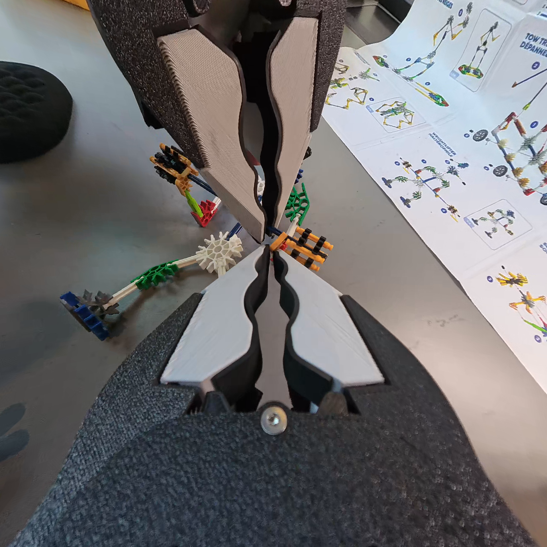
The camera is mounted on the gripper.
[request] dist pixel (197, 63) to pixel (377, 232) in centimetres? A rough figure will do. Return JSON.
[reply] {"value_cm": 21}
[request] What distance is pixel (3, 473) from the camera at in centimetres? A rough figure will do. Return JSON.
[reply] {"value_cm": 13}
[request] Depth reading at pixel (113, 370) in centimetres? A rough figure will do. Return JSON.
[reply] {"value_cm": 16}
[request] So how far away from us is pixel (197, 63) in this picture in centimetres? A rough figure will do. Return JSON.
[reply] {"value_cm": 8}
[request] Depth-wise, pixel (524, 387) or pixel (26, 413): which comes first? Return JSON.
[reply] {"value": "pixel (26, 413)"}
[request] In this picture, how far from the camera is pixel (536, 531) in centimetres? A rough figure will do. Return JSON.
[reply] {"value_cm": 15}
